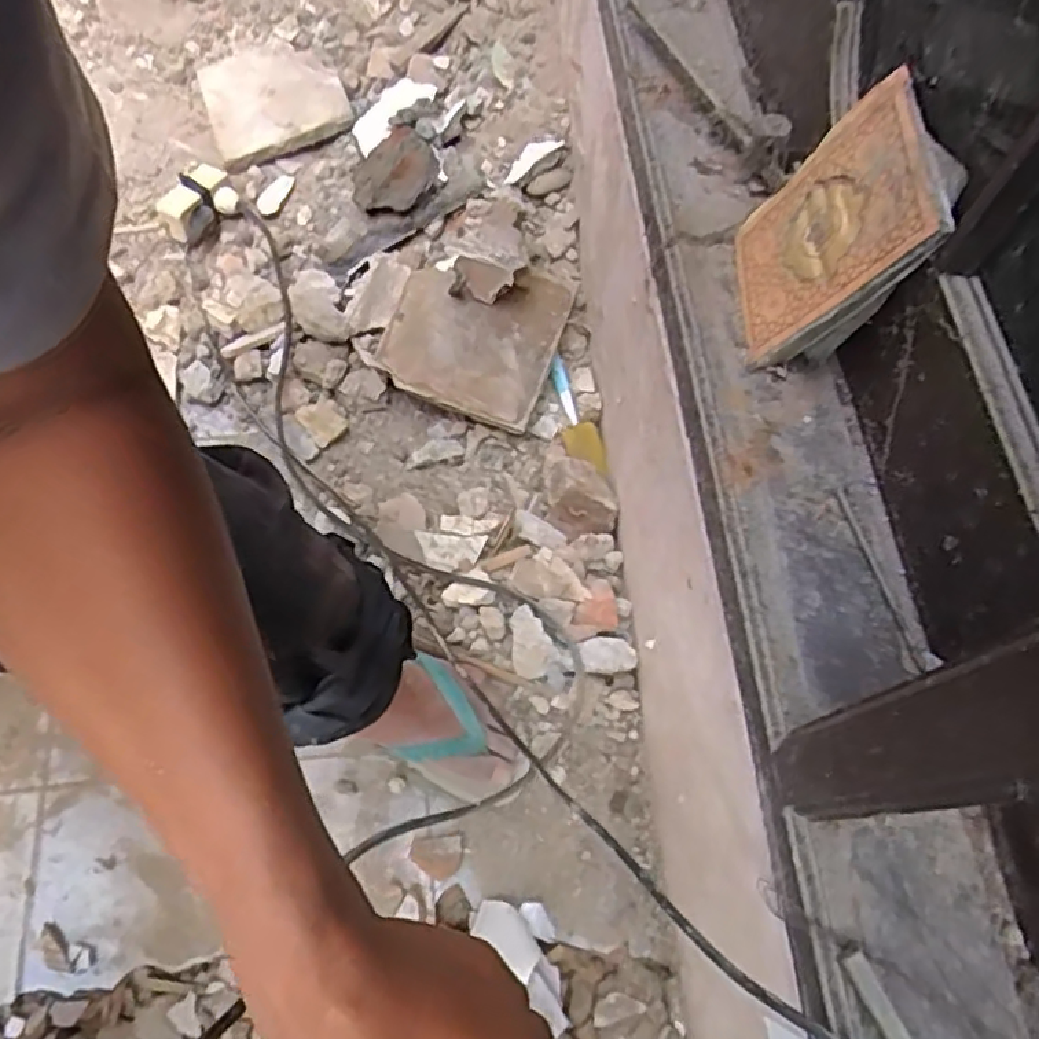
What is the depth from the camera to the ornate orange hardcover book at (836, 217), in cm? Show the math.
Edges: (945, 151), (745, 356)
Real span across the view ≈ 19.2 cm
Apparent span = √((945 − 745)² + (356 − 151)²) = 286 px
Focal length ≈ 780 px
Distance from the camera = focal length × real span ÷ apparent span = 780 × 19.2 ÷ 286 = 52.4 cm
